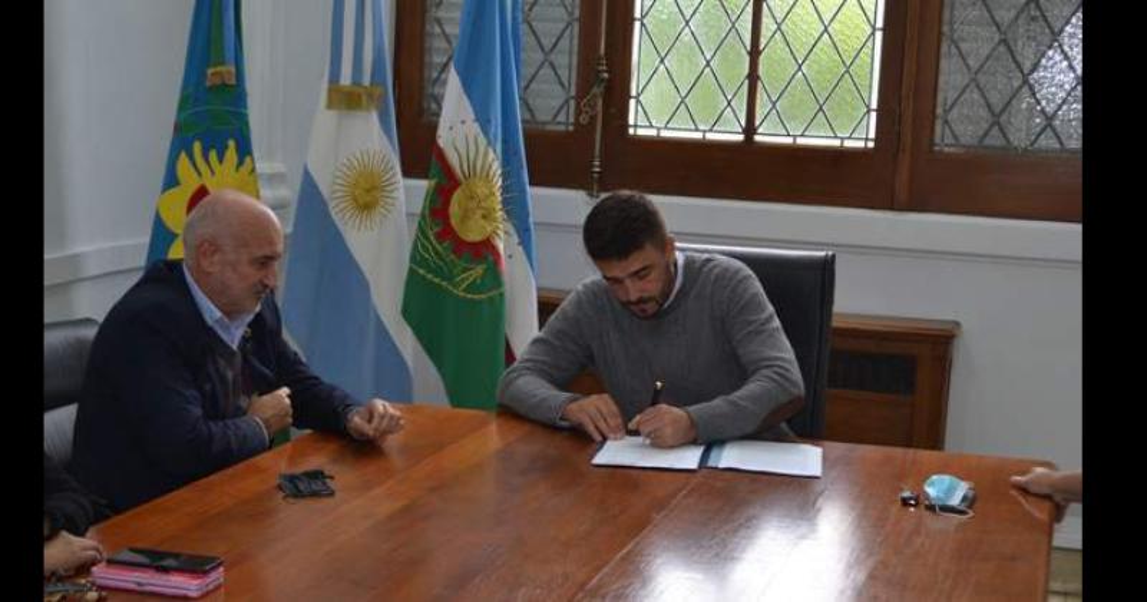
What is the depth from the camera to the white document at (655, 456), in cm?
288.7
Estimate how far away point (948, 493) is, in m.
2.670
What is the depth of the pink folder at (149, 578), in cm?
199.5
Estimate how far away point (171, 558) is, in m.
2.031
